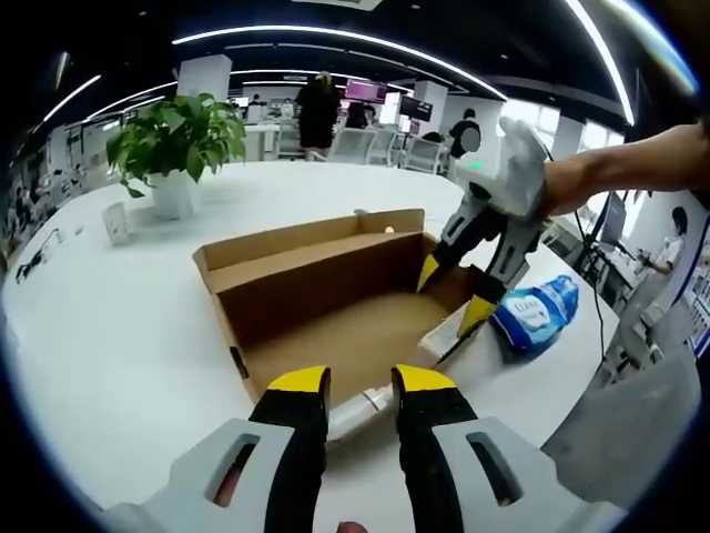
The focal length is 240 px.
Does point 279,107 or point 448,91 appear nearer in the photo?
point 279,107

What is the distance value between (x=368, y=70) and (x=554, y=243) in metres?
6.13

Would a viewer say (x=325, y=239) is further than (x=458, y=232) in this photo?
Yes

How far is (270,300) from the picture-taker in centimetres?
22.7

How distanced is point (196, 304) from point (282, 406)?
0.900 feet

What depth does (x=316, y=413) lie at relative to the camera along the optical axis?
0.236ft

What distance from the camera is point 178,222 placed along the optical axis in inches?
16.42

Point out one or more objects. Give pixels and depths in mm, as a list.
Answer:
- open cardboard shoe box (322,283): 266 mm

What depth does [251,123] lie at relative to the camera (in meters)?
4.05

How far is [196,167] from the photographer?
0.33m

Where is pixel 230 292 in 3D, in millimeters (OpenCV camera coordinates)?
(-122, 26, 189)

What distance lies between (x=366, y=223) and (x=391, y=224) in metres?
0.06

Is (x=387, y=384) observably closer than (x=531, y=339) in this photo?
Yes

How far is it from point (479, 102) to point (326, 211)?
6714mm

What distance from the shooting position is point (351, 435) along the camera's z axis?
0.17 metres

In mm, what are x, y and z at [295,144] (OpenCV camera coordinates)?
(-870, -1534, 2646)

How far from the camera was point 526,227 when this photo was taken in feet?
0.58

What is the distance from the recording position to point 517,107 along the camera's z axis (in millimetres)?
3767
